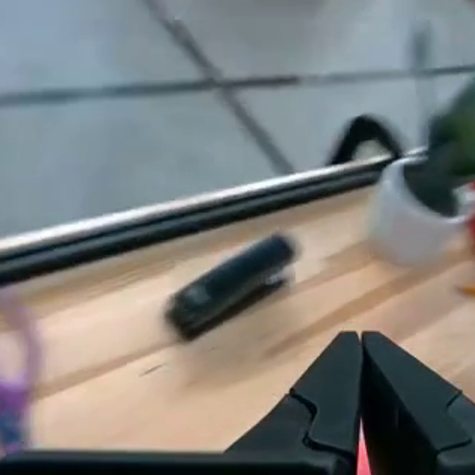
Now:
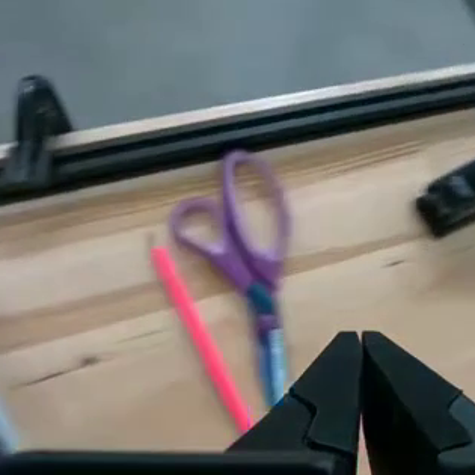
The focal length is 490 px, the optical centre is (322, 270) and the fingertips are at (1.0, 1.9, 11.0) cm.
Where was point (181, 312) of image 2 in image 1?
out of view
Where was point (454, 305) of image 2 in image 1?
[210, 396]
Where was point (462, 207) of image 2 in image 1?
[203, 312]
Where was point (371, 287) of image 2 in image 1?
[128, 395]
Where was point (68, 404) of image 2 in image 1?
out of view
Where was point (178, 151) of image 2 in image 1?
out of view
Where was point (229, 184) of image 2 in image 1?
out of view
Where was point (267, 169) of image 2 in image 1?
[13, 303]
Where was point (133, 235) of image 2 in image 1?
out of view
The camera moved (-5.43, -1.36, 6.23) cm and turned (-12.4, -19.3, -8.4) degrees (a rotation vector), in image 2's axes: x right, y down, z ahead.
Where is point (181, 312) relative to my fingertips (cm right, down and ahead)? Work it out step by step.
Match in image 1: out of view, so can't triangulate
Depth by eye ≈ 30.3 cm
Right of the camera = (x - centre x) * depth / focal length = (181 - 322) * 30.3 / 490 = -8.7 cm
Down from the camera = (y - centre y) * depth / focal length = (312 - 270) * 30.3 / 490 = 2.6 cm
From the fingertips = (right, down, depth) - fingertips = (-8.7, 2.6, 30.3) - (1.0, 1.9, 11.0) = (-9.7, 0.7, 19.3) cm
Between the fingers? no
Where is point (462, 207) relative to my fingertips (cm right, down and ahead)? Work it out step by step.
Match in image 1: (203, 312)
Lens distortion: small
With the camera's turn undone = (203, 312) rotated by (12.4, 19.3, 8.4) degrees = (373, 200)
Disparity in x = 373 - 462 = -89 px
Pixels from centre = 373 - 322 = 51 px
Depth = (focal length * move right - pixels from centre * move ahead) / disparity = (490 * (-5.43) - 51 * 6.23) / (-89) = (-2660.7 - 317.73) / (-89) = -2978.43 / (-89) = 33.5 cm
Right of the camera = (x - centre x) * depth / focal length = (462 - 322) * 33.5 / 490 = 9.6 cm
Down from the camera = (y - centre y) * depth / focal length = (207 - 270) * 33.5 / 490 = -4.3 cm
From the fingertips = (right, down, depth) - fingertips = (9.6, -4.3, 33.5) - (1.0, 1.9, 11.0) = (8.6, -6.2, 22.5) cm
Between the fingers? no
